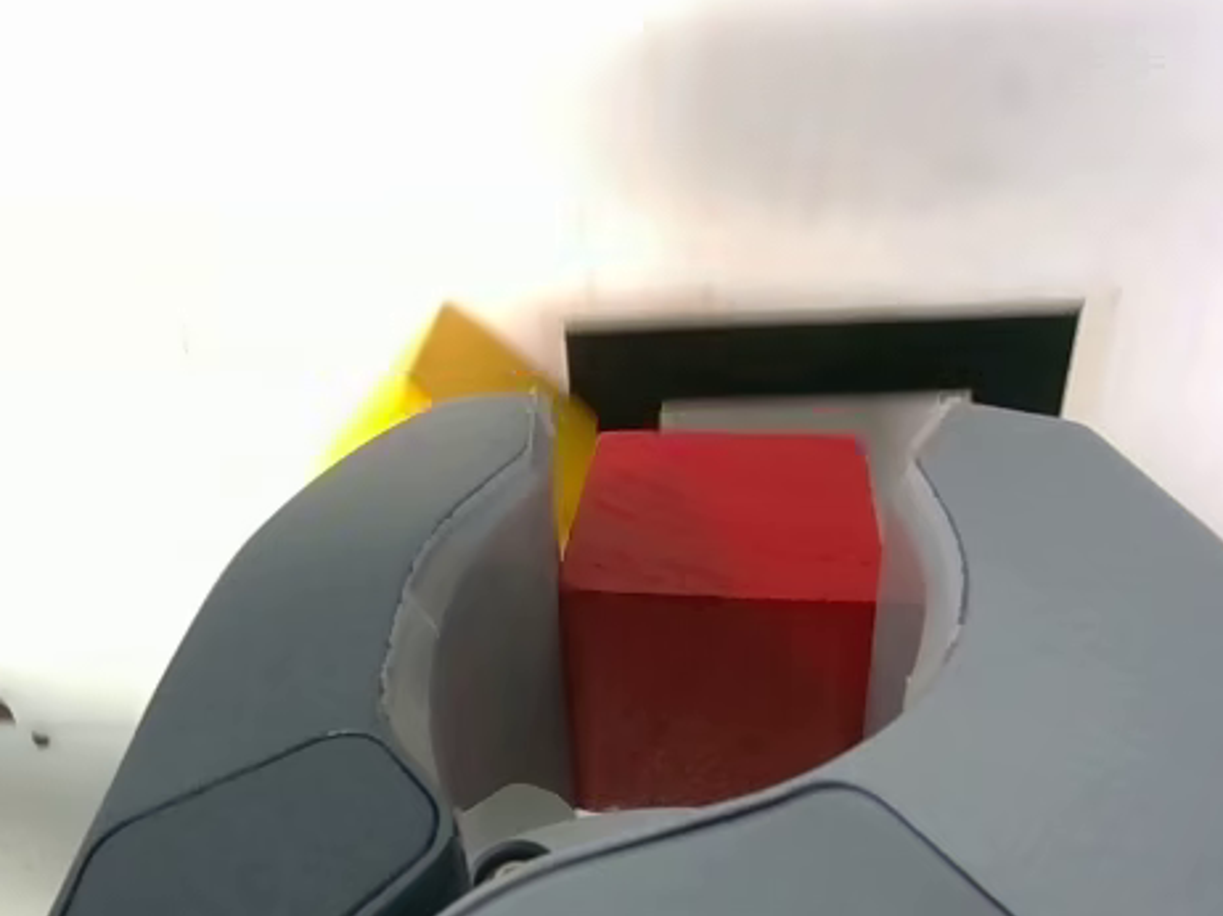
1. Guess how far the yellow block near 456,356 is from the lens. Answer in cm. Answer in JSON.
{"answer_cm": 20}
